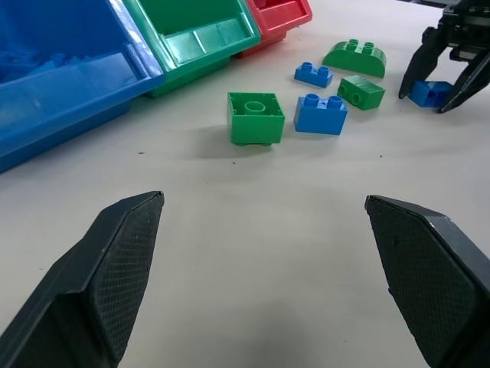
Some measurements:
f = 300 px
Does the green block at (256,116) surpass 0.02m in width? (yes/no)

yes

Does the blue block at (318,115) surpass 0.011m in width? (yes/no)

yes

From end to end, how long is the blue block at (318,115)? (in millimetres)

33

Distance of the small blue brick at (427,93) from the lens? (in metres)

0.246

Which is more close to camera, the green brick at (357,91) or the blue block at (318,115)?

blue block

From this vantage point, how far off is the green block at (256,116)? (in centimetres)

17.3

